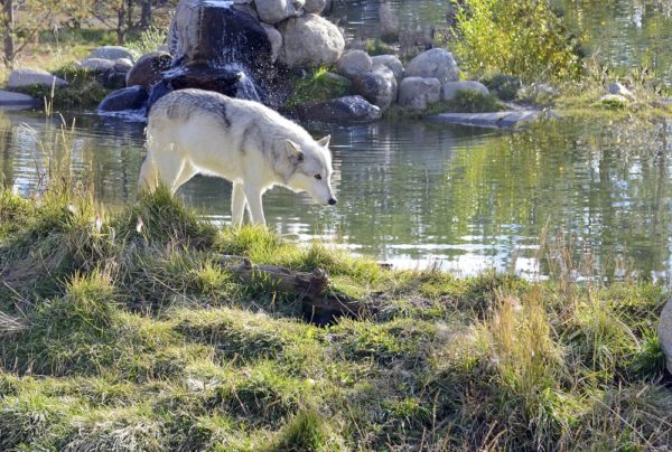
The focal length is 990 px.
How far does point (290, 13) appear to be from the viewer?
22.0m

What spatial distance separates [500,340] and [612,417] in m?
0.69

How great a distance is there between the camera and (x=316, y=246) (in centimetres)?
705

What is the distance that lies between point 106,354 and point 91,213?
1636 mm

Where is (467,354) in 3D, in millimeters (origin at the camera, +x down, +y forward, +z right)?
(690, 5328, 709)

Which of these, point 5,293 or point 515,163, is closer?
point 5,293

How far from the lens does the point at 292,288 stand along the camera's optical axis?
21.3ft

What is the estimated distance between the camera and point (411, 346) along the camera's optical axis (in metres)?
5.66

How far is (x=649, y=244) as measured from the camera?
9.38m

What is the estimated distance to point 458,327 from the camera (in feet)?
19.0

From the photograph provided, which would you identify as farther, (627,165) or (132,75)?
(132,75)

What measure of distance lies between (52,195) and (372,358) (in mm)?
3110

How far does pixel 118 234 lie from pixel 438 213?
4657 millimetres

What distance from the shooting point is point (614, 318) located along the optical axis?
5660mm

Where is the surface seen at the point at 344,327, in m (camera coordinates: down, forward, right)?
(0.61, 5.96, 0.05)

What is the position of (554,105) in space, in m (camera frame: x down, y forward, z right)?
(-2.50, 20.56, 4.55)

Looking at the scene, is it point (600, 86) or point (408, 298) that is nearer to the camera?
point (408, 298)

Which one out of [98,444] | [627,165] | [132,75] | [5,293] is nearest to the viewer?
[98,444]

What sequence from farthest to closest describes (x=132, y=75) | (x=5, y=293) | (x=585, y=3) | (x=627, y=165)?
(x=585, y=3) → (x=132, y=75) → (x=627, y=165) → (x=5, y=293)

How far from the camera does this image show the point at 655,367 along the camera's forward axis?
5.41 m

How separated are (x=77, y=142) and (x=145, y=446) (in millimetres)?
11770

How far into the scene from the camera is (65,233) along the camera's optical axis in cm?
691

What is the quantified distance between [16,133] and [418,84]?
856cm
